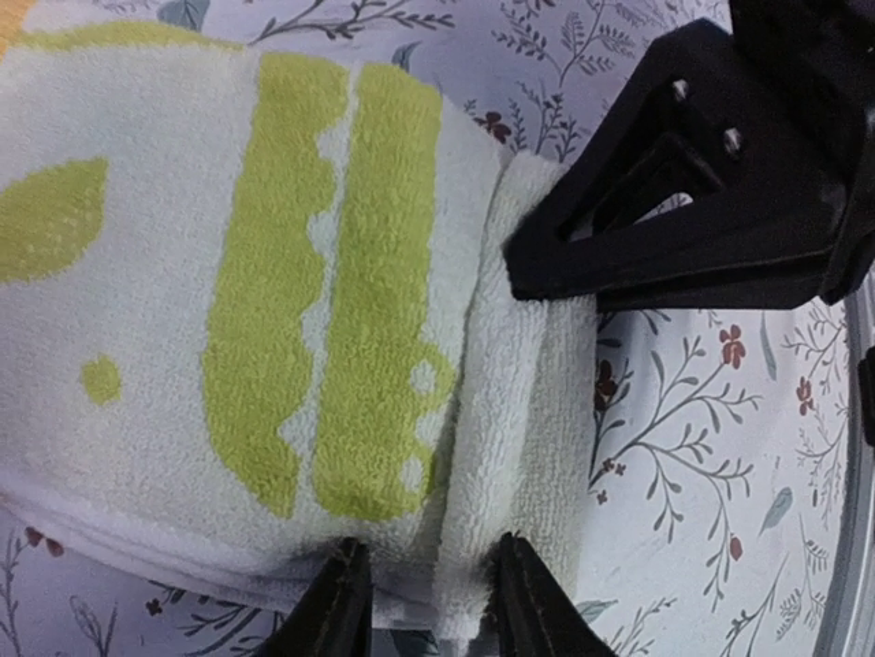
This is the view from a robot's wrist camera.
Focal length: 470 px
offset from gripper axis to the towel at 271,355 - left 34 millimetres, up 41 millimetres
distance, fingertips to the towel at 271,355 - 56 millimetres
